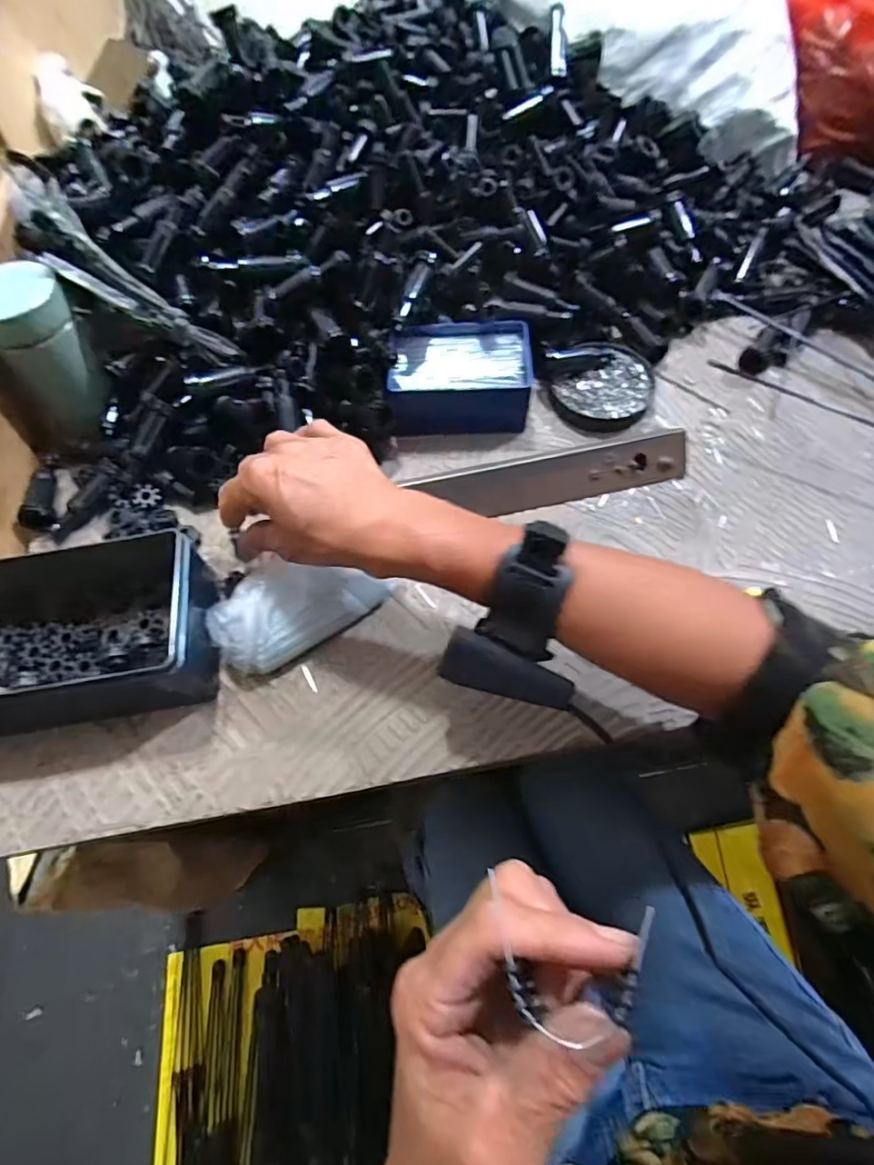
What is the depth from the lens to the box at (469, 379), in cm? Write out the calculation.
Edge pixels: (386, 379), (534, 379)
True size across the view: about 12.1 cm
Apparent size = 534 - 386 = 148 px
Focal length: about 550 px
Depth = focal length * true size / apparent size = 550 * 12.1 / 148 = 45.0 cm
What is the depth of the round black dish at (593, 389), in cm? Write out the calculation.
Edge pixels: (545, 389), (655, 389)
True size across the view: about 9.2 cm
Apparent size = 655 - 545 = 110 px
Depth = focal length * true size / apparent size = 550 * 9.2 / 110 = 46.0 cm
